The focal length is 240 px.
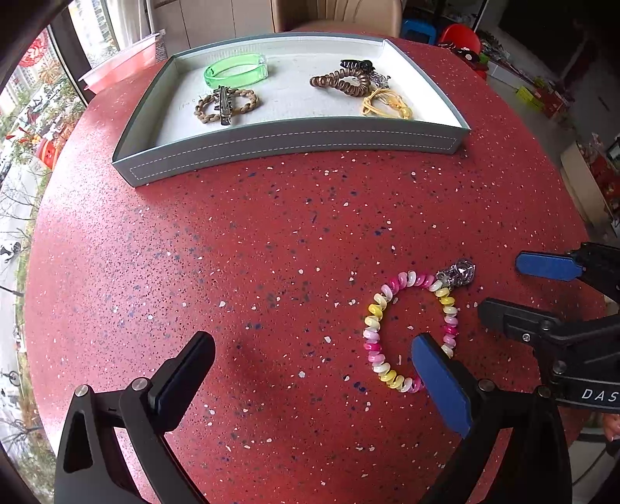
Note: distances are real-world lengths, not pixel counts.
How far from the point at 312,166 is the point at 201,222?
0.087m

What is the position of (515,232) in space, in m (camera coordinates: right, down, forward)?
(0.189, -0.030, 0.162)

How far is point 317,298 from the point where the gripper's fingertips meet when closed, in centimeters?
1.7

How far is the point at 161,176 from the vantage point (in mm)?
150

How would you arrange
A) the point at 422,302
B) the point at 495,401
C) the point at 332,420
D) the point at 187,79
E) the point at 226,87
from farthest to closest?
the point at 187,79, the point at 226,87, the point at 422,302, the point at 332,420, the point at 495,401

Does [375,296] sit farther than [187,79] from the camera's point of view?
No

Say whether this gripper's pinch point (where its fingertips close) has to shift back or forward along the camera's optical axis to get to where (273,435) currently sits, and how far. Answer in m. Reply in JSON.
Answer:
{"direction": "back", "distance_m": 0.021}

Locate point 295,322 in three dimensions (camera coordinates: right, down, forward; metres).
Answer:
(-0.010, 0.032, 0.131)

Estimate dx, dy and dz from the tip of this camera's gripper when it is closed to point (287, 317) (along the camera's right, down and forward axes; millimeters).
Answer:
(-14, -5, 1)

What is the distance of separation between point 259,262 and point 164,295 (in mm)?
67

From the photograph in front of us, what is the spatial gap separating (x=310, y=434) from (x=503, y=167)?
12.24 inches

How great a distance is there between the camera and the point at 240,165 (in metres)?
0.161

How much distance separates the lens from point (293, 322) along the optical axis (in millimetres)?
131

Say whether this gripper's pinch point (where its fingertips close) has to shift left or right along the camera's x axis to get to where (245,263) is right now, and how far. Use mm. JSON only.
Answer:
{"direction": "left", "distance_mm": 40}

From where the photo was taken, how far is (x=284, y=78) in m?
0.197

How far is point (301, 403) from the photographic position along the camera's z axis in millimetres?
117

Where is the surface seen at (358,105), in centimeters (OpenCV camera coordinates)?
(4.3, -15.1, 18.7)

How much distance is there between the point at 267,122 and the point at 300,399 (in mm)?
166

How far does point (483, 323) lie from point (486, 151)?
20.0cm

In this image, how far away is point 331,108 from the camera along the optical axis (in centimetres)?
18.2

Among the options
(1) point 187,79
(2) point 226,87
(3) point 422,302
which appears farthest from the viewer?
(1) point 187,79

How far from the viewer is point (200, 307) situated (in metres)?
0.130

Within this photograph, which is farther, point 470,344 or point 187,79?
point 187,79

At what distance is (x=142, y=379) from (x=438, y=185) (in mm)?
221

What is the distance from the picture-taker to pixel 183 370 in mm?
76

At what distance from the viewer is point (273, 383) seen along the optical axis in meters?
0.120

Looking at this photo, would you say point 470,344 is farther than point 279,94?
No
